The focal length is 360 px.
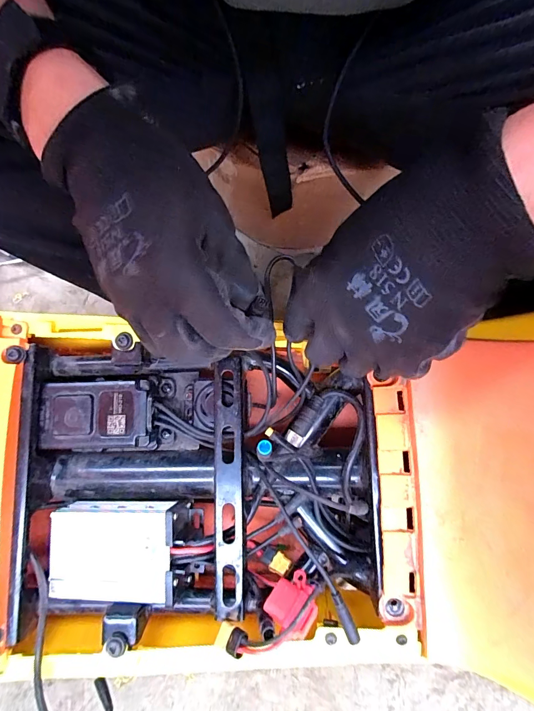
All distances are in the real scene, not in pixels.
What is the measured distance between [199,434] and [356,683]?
1.354ft

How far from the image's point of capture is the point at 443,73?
266 mm

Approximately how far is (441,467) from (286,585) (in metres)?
0.139

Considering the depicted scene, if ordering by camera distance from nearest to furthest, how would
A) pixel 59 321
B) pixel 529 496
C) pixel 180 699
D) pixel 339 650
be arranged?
pixel 529 496, pixel 339 650, pixel 59 321, pixel 180 699

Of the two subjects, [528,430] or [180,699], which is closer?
[528,430]

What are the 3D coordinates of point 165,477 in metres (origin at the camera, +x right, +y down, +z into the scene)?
(-0.087, 0.105, 0.307)

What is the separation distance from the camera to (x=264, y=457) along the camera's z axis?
0.293m

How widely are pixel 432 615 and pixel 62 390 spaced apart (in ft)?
1.075

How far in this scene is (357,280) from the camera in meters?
0.168

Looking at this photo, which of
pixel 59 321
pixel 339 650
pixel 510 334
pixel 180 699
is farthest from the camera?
pixel 180 699

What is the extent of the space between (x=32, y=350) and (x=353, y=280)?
272 millimetres

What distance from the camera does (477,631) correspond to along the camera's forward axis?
219 mm

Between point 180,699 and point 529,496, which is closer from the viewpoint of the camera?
point 529,496

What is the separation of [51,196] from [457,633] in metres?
0.446

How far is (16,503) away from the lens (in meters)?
0.282

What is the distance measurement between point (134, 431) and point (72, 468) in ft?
0.236

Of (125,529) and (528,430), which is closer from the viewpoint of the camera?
(528,430)

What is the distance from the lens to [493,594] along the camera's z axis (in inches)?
8.27

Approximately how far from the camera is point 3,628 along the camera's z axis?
10.54 inches

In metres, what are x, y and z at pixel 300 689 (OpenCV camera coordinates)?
(0.041, 0.419, 0.446)

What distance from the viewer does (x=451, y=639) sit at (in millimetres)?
231

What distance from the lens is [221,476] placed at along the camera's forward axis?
28.3 cm

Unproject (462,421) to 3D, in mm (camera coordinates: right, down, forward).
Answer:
(127, 43, 233)
